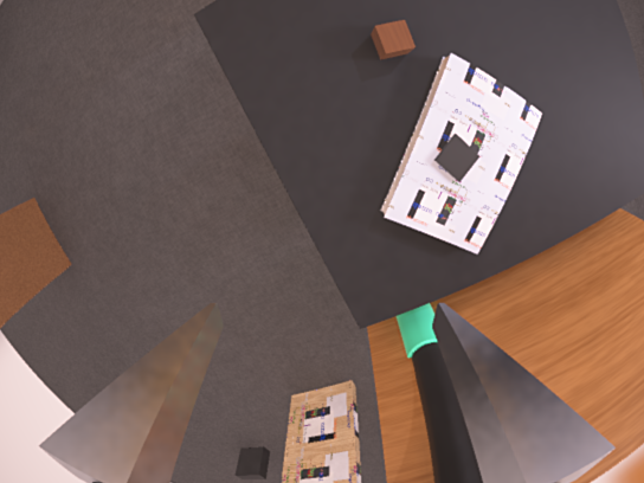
Q: distance between the book at pixel (485,133) and point (420,244)? Round it.
Answer: 20 centimetres.
Guess how far the book at pixel (485,133) is from the lens. Round it.
Answer: 33 centimetres.
Which sits further from the lens, the block at pixel (392,39) or the tile at pixel (457,158)?
Answer: The tile.
